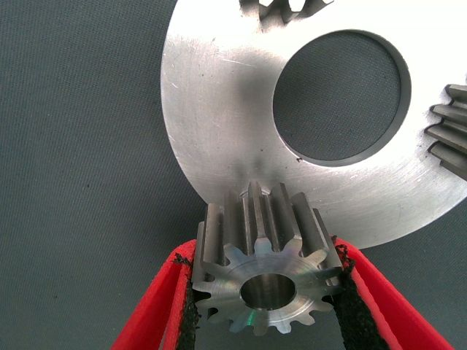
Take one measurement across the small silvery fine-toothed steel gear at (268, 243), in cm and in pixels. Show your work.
True span ≈ 4.6 cm
Edges: (261, 333), (274, 187)
Apparent span = √((274 − 261)² + (333 − 187)²) = 147 px
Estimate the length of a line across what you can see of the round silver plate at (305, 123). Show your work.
True span ≈ 10.3 cm
Edges: (166, 123), (431, 123)
Apparent span = 431 − 166 = 265 px
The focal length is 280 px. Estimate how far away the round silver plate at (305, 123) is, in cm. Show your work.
Depth = focal length × true span / apparent span = 280 × 10.3 / 265 = 10.9 cm
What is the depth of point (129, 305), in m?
0.16
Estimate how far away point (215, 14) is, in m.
0.10
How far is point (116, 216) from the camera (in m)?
0.14
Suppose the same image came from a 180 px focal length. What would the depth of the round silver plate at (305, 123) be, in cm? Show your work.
Depth = focal length × true span / apparent span = 180 × 10.3 / 265 = 7.0 cm
